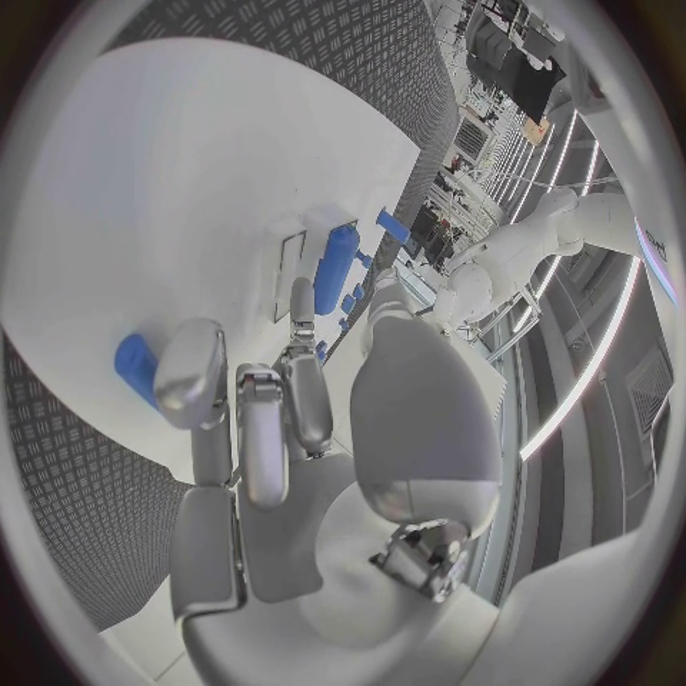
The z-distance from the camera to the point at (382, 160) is 14.8 centimetres.
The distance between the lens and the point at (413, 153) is 20.3 centimetres.
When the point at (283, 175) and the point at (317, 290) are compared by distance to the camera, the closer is the point at (283, 175).
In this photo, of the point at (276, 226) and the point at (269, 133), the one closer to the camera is the point at (269, 133).
